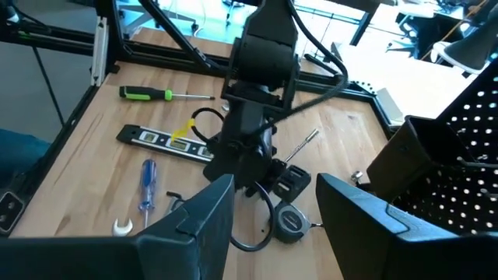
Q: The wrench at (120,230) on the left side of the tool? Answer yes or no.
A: yes
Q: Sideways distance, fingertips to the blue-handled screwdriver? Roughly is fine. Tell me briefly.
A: It comes to 0.19 meters left.
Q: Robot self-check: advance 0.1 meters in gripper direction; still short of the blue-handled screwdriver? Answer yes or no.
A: yes
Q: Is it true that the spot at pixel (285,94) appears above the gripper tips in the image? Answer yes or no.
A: Yes.
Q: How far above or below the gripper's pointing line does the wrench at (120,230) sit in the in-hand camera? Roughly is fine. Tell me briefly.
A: Estimate: 0.20 meters down.
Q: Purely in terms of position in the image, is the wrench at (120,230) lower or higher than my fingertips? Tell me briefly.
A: The wrench at (120,230) is lower in the image.
